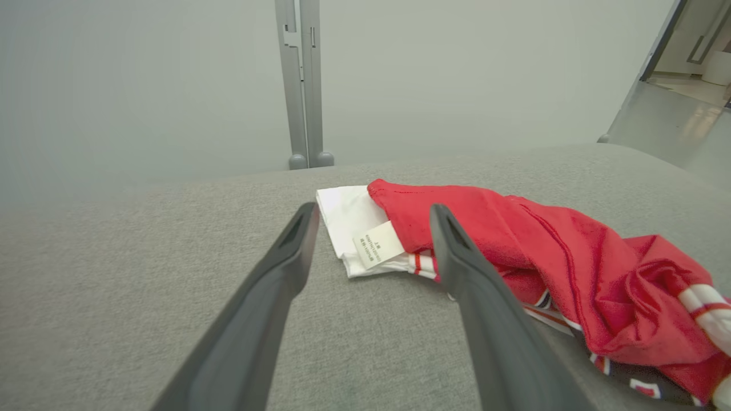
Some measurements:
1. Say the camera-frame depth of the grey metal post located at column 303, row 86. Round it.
About 57 centimeters
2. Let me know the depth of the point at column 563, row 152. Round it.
About 47 centimeters
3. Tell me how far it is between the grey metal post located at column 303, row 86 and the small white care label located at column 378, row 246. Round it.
About 47 centimeters
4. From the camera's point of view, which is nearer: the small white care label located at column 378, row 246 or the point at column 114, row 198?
The small white care label located at column 378, row 246
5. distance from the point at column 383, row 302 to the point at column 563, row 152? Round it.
About 45 centimeters
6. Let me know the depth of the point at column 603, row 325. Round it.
About 16 centimeters
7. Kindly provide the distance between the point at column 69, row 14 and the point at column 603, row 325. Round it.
About 75 centimeters
